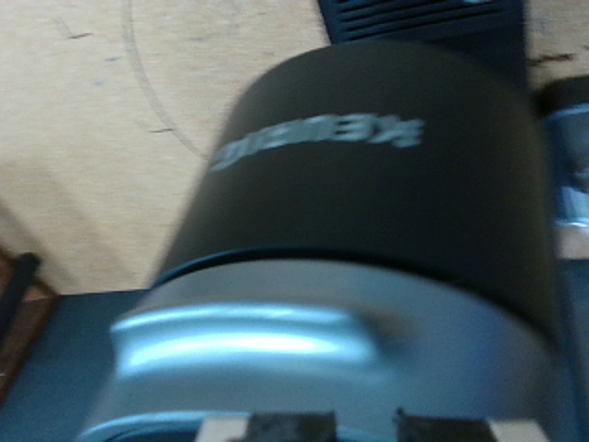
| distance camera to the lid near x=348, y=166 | 5.3 inches |
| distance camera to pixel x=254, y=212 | 5.2 inches |
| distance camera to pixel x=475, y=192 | 5.4 inches |
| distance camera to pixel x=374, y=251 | 4.6 inches |
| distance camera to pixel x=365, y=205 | 5.0 inches |
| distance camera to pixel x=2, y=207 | 24.8 inches |
